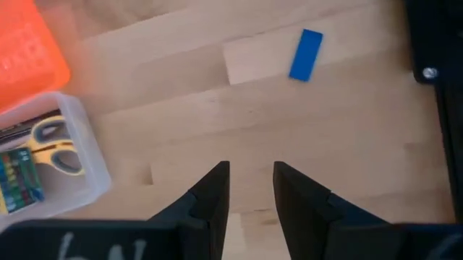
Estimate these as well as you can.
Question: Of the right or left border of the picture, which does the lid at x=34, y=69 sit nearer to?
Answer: left

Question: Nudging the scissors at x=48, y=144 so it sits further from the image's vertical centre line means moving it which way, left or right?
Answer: left

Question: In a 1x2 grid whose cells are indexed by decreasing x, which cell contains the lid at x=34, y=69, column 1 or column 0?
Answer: column 1

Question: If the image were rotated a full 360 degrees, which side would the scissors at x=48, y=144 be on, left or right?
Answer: left

